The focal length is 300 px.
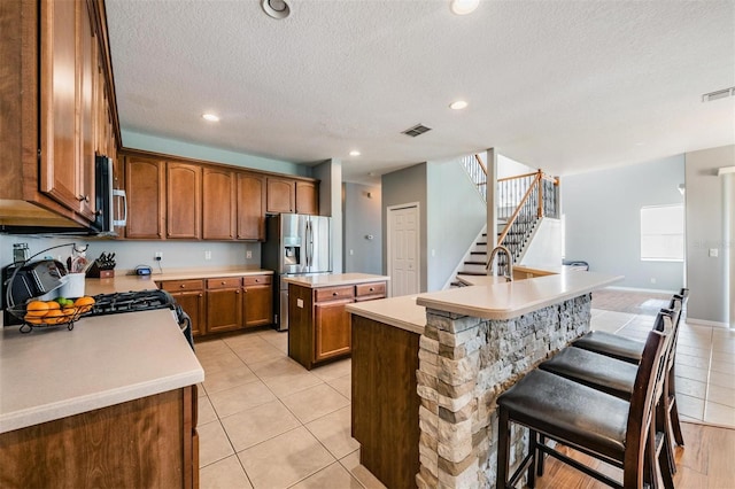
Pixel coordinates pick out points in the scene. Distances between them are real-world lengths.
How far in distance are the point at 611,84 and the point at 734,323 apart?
4.47 metres

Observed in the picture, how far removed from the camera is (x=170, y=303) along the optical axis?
1959 mm

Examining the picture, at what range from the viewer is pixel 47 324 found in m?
1.25

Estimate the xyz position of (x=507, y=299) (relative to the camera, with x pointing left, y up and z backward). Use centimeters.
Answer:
(-58, -23, -126)

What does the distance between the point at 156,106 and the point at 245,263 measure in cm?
244

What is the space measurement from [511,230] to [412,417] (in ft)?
19.1

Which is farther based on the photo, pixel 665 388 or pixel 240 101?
pixel 240 101

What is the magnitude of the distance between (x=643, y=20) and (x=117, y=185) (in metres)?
4.79

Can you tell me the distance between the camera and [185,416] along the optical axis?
3.03 ft

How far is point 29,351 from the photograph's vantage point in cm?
105

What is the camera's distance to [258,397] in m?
2.53

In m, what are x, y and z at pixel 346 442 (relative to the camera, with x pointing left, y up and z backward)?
(0.14, -1.28, -1.97)

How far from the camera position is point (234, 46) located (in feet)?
7.02

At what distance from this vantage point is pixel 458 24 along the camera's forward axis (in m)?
1.93

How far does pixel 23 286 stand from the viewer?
1.42 m

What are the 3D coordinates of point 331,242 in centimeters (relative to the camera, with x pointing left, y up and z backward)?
(59, 3, -492)

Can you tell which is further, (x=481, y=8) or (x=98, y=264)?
(x=98, y=264)

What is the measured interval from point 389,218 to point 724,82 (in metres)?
4.43

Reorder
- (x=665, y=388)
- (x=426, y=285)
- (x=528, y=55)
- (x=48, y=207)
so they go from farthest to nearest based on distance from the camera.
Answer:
1. (x=426, y=285)
2. (x=528, y=55)
3. (x=665, y=388)
4. (x=48, y=207)

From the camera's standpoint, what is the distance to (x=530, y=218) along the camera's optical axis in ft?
20.4

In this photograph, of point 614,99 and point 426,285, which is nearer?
point 614,99

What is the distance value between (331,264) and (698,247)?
5719 mm

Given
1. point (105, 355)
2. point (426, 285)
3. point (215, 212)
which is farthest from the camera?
point (426, 285)
